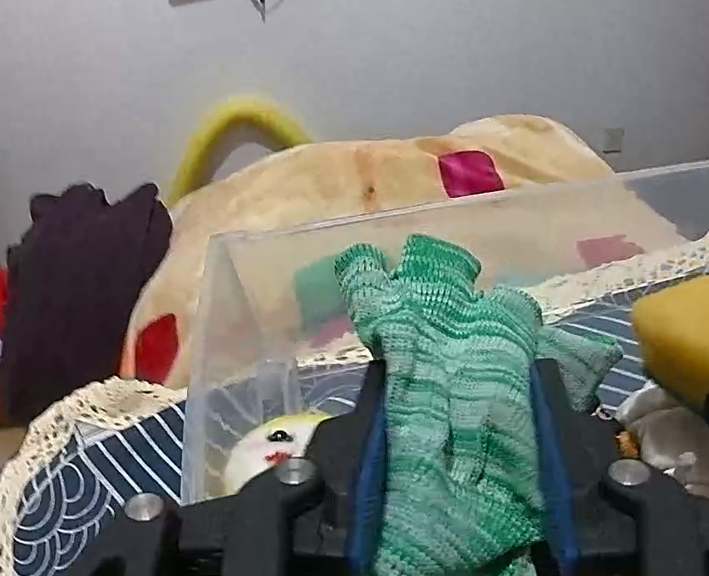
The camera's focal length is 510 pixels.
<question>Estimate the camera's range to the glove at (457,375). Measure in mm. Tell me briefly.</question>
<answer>Roughly 115 millimeters.</answer>
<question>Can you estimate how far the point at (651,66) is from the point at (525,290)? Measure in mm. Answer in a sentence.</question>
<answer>My estimate is 1774 millimeters.</answer>
